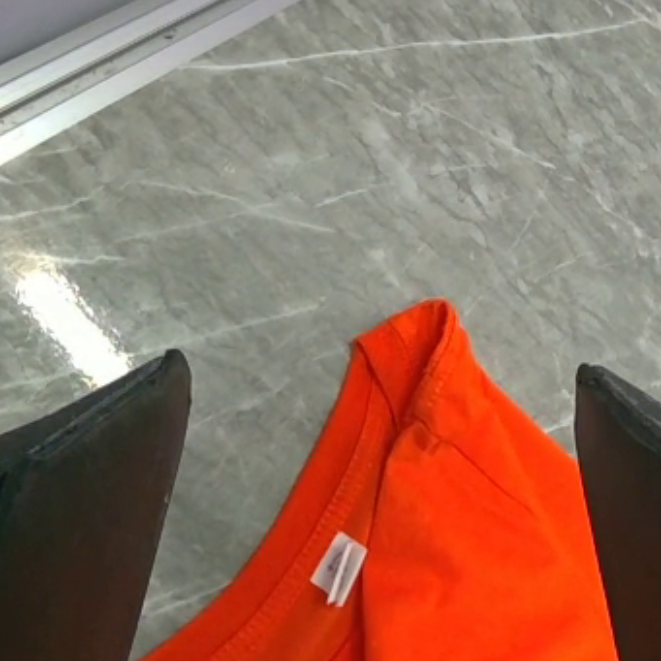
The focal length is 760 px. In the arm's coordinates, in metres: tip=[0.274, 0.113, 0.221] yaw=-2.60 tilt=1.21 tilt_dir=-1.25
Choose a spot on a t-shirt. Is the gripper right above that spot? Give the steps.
T-shirt: at (472, 640)
Spot straight below the gripper: (161, 440)
Error right in the image ~ 0.154 m
Error up in the image ~ -0.090 m
Image right, in the arm's axes = (cos(yaw), sin(yaw)) = (cos(-2.60), sin(-2.60)) = (-0.857, -0.516)
Image up, in the arm's axes = (-sin(yaw), cos(yaw)) = (0.516, -0.857)
Move = error right * image right + error up * image up = 0.154 * (-0.857, -0.516) + (-0.090) * (0.516, -0.857) = (-0.178, -0.002) m
New position = tip + move = (0.274, 0.113) + (-0.178, -0.002) = (0.096, 0.111) m
Distance to move = sqrt((-0.178)**2 + (-0.002)**2) = 0.178 m
Lined up (within 0.02 m)? 0.178 >= 0.02, so no
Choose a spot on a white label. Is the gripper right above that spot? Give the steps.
White label: at (338, 572)
Spot straight below the gripper: (161, 440)
Error right in the image ~ 0.080 m
Error up in the image ~ -0.056 m
Image right, in the arm's axes = (cos(yaw), sin(yaw)) = (cos(-2.60), sin(-2.60)) = (-0.857, -0.516)
Image up, in the arm's axes = (-sin(yaw), cos(yaw)) = (0.516, -0.857)
Move = error right * image right + error up * image up = 0.080 * (-0.857, -0.516) + (-0.056) * (0.516, -0.857) = (-0.097, 0.007) m
New position = tip + move = (0.274, 0.113) + (-0.097, 0.007) = (0.177, 0.120) m
Distance to move = sqrt((-0.097)**2 + 0.007**2) = 0.097 m
Lined up (within 0.02 m)? 0.097 >= 0.02, so no
